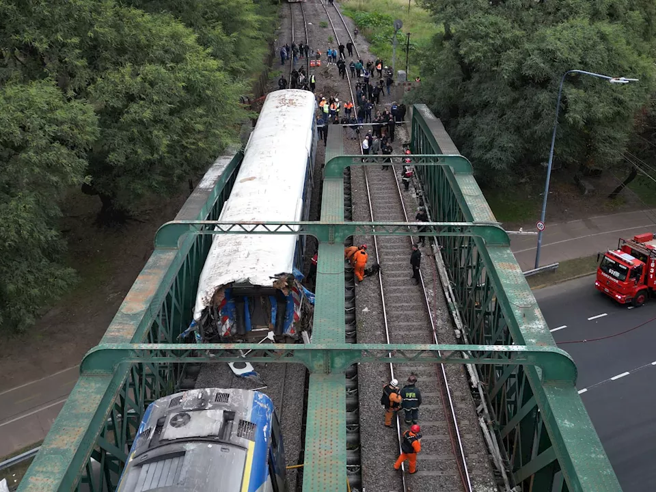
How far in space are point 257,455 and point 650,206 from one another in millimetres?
31236

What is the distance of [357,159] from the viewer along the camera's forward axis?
67.3ft

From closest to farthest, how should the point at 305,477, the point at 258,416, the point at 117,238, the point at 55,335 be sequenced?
the point at 305,477 < the point at 258,416 < the point at 55,335 < the point at 117,238

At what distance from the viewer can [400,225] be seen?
15171mm

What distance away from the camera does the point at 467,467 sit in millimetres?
11678

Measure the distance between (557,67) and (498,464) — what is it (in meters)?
20.9

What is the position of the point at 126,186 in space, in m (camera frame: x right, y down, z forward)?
(-8.22, -2.43, 24.36)

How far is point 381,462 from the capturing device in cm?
1201

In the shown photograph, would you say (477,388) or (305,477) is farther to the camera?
(477,388)

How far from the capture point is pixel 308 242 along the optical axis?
23367 millimetres

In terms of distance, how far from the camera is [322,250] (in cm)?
1496

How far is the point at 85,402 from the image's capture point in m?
10.0

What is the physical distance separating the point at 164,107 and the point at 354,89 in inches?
814

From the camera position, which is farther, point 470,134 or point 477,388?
point 470,134

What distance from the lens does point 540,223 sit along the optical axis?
25511 millimetres

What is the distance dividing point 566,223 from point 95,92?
2402 cm

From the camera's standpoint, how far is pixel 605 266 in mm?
25407

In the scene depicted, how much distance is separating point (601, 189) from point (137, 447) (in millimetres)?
31880

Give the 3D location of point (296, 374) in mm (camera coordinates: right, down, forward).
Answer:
(-820, 3329, 15414)

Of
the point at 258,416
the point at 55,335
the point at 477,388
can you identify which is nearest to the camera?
the point at 258,416

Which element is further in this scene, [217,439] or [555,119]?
[555,119]

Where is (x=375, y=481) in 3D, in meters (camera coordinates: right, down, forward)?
(0.93, 4.58, 11.59)

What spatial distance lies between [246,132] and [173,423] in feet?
63.4
